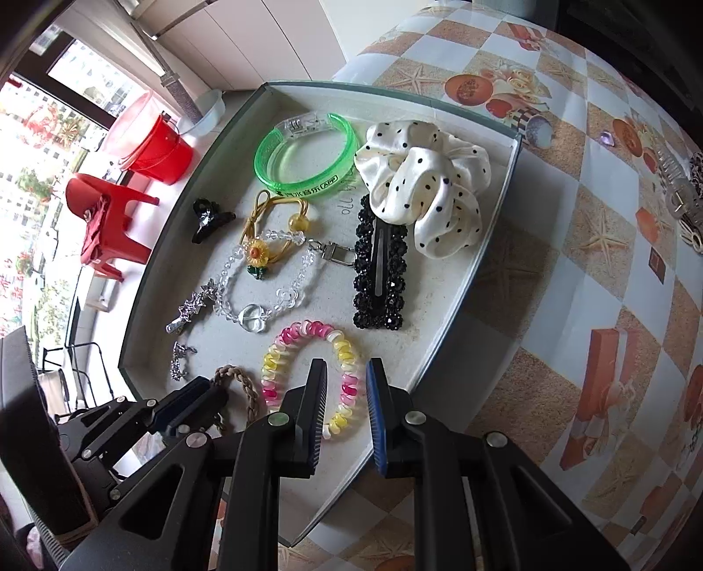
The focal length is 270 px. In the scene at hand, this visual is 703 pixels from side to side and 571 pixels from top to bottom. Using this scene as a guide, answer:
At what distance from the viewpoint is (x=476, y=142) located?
139 millimetres

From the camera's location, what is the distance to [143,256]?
1.035m

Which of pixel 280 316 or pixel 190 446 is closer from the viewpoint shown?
pixel 190 446

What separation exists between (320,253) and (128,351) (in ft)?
0.636

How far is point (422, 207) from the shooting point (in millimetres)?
106

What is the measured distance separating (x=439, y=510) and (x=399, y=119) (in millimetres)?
209

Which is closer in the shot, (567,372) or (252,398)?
(567,372)

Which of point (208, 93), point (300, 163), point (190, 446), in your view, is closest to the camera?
point (190, 446)

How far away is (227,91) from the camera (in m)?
1.065

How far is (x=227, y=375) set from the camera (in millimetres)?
174

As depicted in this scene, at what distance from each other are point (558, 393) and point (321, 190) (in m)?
0.198

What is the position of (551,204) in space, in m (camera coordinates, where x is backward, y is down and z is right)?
(-0.132, -0.063, 0.137)

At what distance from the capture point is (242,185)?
0.194 m

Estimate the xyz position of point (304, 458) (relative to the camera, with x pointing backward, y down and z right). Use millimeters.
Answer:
(-65, 44, -11)

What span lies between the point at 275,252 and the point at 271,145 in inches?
3.59

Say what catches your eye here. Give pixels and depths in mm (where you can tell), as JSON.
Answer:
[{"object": "checked tablecloth", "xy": [592, 145]}, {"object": "pink-and-yellow spiral hair tie", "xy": [307, 374]}, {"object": "black beaded snap clip", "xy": [377, 268], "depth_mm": 149}]

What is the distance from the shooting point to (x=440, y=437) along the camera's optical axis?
6.7 centimetres

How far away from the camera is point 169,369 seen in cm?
19.5
